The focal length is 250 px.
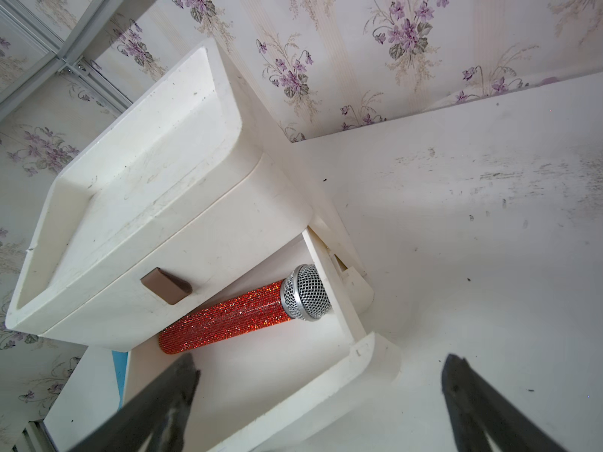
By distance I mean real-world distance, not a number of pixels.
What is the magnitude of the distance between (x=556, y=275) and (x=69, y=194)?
565 mm

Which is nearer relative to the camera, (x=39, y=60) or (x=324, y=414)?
(x=324, y=414)

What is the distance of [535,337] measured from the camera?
0.229m

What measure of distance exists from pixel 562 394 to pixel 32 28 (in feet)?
3.512

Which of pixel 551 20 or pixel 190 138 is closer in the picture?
pixel 190 138

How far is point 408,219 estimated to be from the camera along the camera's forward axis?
0.361m

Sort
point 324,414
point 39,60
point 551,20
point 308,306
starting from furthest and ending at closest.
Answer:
point 39,60 > point 551,20 > point 308,306 > point 324,414

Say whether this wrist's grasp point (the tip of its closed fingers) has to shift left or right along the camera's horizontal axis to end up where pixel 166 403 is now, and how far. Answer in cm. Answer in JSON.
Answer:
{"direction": "left", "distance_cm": 4.9}

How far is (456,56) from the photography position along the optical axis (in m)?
0.403

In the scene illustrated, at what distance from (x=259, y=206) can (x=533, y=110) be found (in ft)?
1.356

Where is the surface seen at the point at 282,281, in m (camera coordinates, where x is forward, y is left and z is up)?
(0.257, 0.018, -0.052)

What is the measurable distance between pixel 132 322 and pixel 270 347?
0.462 ft

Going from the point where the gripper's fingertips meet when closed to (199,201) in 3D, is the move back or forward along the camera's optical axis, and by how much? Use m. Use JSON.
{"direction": "forward", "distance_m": 0.094}

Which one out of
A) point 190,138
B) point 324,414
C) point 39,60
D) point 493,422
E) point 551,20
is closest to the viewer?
point 493,422

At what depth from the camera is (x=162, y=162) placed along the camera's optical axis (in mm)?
275

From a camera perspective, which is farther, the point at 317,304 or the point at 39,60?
the point at 39,60

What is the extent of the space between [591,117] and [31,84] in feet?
3.408

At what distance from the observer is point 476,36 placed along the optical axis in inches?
14.66

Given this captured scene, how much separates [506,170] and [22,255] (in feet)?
3.208

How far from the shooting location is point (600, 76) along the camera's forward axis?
31.6cm

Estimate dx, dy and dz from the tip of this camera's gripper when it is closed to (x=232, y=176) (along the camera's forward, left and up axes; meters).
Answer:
(0.089, 0.055, 0.083)

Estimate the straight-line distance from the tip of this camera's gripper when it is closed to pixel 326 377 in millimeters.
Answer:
88

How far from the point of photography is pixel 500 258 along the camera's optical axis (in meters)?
0.276

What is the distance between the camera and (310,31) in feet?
1.496

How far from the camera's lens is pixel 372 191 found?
42.4 cm

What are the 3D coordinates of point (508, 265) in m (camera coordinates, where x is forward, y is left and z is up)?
(0.268, -0.229, -0.041)

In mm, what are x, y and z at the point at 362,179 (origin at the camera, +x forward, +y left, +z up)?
(451, -111, 79)
